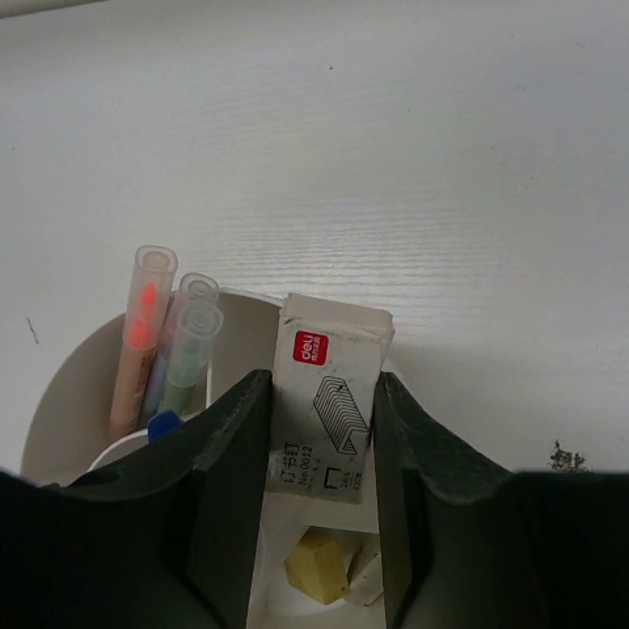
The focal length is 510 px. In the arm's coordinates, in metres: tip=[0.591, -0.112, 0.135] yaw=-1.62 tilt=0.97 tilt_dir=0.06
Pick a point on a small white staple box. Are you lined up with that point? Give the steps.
Small white staple box: at (334, 342)
Going straight down, the gripper lands at: (320, 380)
Error right in the picture ≈ 0.007 m
Error up in the picture ≈ 0.010 m
Picture right, in the arm's axes = (cos(yaw), sin(yaw)) = (cos(-1.62), sin(-1.62)) = (-0.049, -0.999)
Picture up, in the arm's axes = (-sin(yaw), cos(yaw)) = (0.999, -0.049)
Move = error right * picture right + error up * picture up = 0.007 * (-0.049, -0.999) + 0.010 * (0.999, -0.049) = (0.010, -0.007) m
Goal = tip + move = (0.591, -0.112) + (0.010, -0.007) = (0.601, -0.119) m
Distance to move = sqrt(0.010^2 + (-0.007)^2) = 0.012 m
Lined up (within 0.02 m)? 0.012 < 0.02, so yes
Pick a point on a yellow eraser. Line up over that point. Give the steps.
Yellow eraser: at (319, 566)
Going straight down, the gripper lands at: (320, 380)
Error right in the picture ≈ -0.012 m
Error up in the picture ≈ -0.076 m
Picture right, in the arm's axes = (cos(yaw), sin(yaw)) = (cos(-1.62), sin(-1.62)) = (-0.049, -0.999)
Picture up, in the arm's axes = (-sin(yaw), cos(yaw)) = (0.999, -0.049)
Move = error right * picture right + error up * picture up = -0.012 * (-0.049, -0.999) + (-0.076) * (0.999, -0.049) = (-0.075, 0.016) m
Goal = tip + move = (0.591, -0.112) + (-0.075, 0.016) = (0.516, -0.096) m
Distance to move = sqrt((-0.075)^2 + 0.016^2) = 0.077 m
Lined up before moving (within 0.02 m)? 0.077 >= 0.02, so no
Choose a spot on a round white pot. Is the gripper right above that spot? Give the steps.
Round white pot: at (67, 383)
Going straight down, the gripper lands at: (320, 380)
Error right in the picture ≈ -0.098 m
Error up in the picture ≈ -0.003 m
Picture right, in the arm's axes = (cos(yaw), sin(yaw)) = (cos(-1.62), sin(-1.62)) = (-0.049, -0.999)
Picture up, in the arm's axes = (-sin(yaw), cos(yaw)) = (0.999, -0.049)
Move = error right * picture right + error up * picture up = -0.098 * (-0.049, -0.999) + (-0.003) * (0.999, -0.049) = (0.002, 0.098) m
Goal = tip + move = (0.591, -0.112) + (0.002, 0.098) = (0.593, -0.014) m
Distance to move = sqrt(0.002^2 + 0.098^2) = 0.098 m
Lined up (within 0.02 m)? 0.098 >= 0.02, so no
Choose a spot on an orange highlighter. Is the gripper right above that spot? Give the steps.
Orange highlighter: at (142, 328)
Going straight down, the gripper lands at: (320, 380)
Error right in the picture ≈ -0.067 m
Error up in the picture ≈ 0.017 m
Picture right, in the arm's axes = (cos(yaw), sin(yaw)) = (cos(-1.62), sin(-1.62)) = (-0.049, -0.999)
Picture up, in the arm's axes = (-sin(yaw), cos(yaw)) = (0.999, -0.049)
Move = error right * picture right + error up * picture up = -0.067 * (-0.049, -0.999) + 0.017 * (0.999, -0.049) = (0.020, 0.066) m
Goal = tip + move = (0.591, -0.112) + (0.020, 0.066) = (0.611, -0.046) m
Distance to move = sqrt(0.020^2 + 0.066^2) = 0.069 m
Lined up (within 0.02 m)? 0.069 >= 0.02, so no
